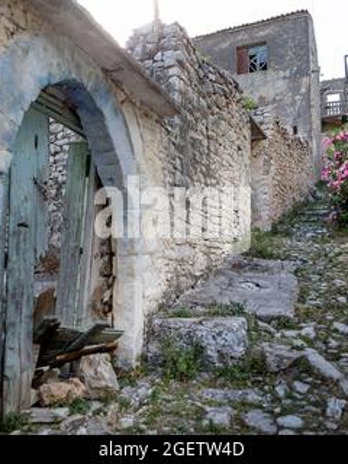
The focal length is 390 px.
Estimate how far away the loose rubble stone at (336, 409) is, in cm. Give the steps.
Opposite edges: (334, 397), (334, 419)
True size ≈ 15.1 cm
Size in pixels = 419 - 397 = 22 px
Depth = focal length · true size / size in pixels = 390 · 15.1 / 22 = 267.7 cm
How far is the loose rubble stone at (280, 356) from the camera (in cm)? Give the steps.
Opposite edges: (263, 356), (303, 356)
True size ≈ 32.2 cm
Size in pixels = 303 - 263 = 40 px
Depth = focal length · true size / size in pixels = 390 · 32.2 / 40 = 314.0 cm
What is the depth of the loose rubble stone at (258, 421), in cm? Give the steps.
Opposite edges: (244, 414), (277, 431)
True size ≈ 24.2 cm
Size in pixels = √((277 - 244)² + (431 - 414)²) = 37 px
Depth = focal length · true size / size in pixels = 390 · 24.2 / 37 = 255.1 cm
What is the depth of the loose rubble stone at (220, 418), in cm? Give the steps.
Opposite edges: (205, 416), (233, 416)
True size ≈ 18.3 cm
Size in pixels = 233 - 205 = 28 px
Depth = focal length · true size / size in pixels = 390 · 18.3 / 28 = 254.9 cm
